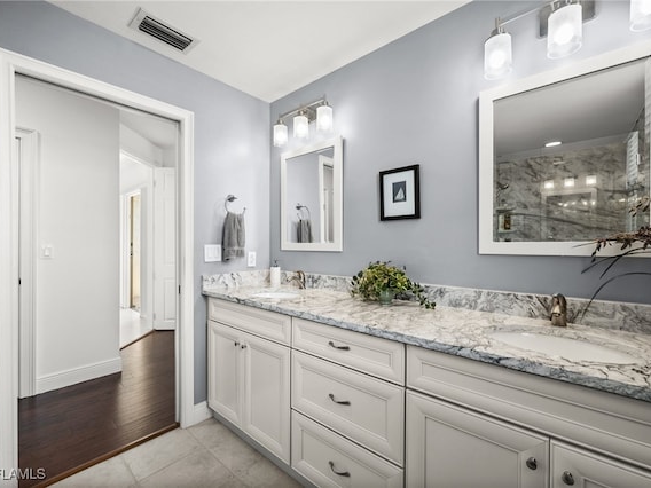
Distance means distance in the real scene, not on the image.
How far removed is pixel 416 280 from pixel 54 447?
7.56ft

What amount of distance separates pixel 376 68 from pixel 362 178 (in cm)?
68

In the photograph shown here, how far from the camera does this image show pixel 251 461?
1764mm

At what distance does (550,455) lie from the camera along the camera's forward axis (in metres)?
0.84

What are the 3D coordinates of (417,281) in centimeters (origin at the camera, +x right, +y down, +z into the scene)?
(52, 21, 174)

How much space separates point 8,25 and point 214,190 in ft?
4.00

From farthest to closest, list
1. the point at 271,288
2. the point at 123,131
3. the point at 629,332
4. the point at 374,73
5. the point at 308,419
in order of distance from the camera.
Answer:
the point at 123,131 → the point at 271,288 → the point at 374,73 → the point at 308,419 → the point at 629,332

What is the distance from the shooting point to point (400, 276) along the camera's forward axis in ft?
5.30

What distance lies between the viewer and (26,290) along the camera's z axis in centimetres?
245

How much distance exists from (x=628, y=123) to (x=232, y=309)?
6.90ft

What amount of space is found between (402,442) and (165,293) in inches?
160

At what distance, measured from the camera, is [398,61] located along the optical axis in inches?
72.3

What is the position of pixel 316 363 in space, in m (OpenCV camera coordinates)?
(-0.04, 0.55, 1.45)

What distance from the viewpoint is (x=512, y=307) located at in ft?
4.63

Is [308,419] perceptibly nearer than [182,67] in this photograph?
Yes

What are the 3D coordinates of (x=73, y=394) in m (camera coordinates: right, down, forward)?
(-1.96, 1.18, 2.50)

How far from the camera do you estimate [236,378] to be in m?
1.93

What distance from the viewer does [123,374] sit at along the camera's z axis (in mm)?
2923

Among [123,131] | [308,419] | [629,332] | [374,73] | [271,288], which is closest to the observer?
[629,332]

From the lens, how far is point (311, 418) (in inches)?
58.1

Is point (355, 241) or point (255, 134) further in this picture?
point (255, 134)

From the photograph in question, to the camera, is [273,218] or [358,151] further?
[273,218]

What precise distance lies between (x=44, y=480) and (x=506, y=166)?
2.73 meters
